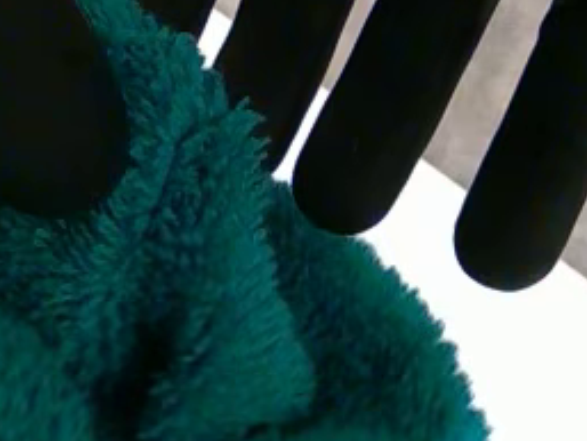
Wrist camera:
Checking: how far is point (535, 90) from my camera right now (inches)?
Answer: 5.1 inches.
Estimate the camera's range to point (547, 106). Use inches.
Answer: 5.0 inches.
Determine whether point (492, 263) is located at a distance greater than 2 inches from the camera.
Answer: Yes.
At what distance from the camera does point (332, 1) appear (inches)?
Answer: 5.5 inches.
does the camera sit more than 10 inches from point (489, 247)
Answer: No.
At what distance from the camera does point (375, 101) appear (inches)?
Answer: 5.3 inches.
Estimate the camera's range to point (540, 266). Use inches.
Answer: 5.0 inches.
